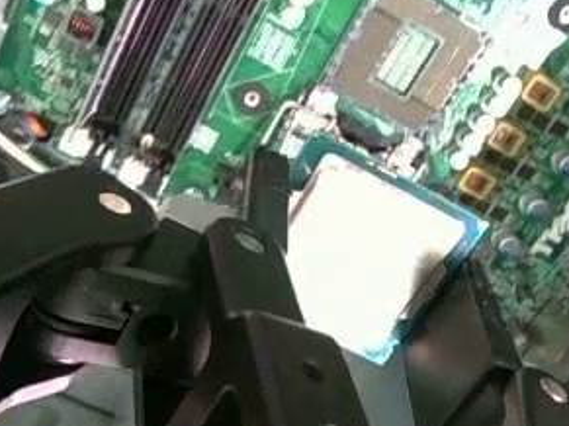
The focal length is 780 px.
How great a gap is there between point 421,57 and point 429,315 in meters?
0.129

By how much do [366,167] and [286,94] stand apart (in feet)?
0.425

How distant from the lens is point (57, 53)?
26.2 centimetres

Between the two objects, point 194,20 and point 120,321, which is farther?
point 194,20

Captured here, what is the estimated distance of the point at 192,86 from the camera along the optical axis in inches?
10.27

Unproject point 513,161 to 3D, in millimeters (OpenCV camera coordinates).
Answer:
(81, -18, 275)

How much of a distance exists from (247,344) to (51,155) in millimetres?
211

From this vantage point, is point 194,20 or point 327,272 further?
point 194,20

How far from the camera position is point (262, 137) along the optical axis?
0.272 metres

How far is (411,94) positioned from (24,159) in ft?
0.439

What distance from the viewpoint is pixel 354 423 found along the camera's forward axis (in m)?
0.082

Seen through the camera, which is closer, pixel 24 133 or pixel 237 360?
pixel 237 360

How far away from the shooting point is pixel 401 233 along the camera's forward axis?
0.146 m

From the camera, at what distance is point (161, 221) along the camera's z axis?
119 millimetres

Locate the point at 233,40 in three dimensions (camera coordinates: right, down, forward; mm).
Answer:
(-16, -55, 255)

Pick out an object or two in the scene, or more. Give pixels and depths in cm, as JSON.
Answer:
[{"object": "cpu", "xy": [378, 251], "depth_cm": 14.7}]

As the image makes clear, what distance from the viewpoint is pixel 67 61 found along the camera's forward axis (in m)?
0.263

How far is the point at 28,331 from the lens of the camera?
0.102m
